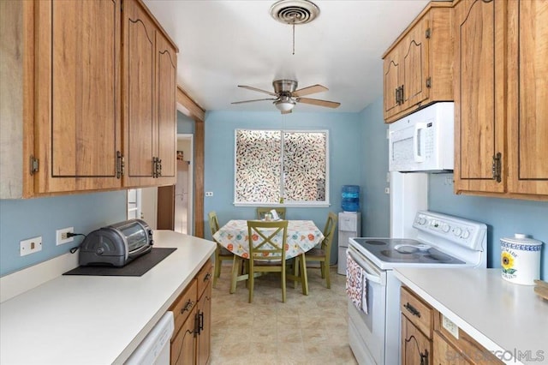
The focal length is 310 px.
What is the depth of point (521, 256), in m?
1.511
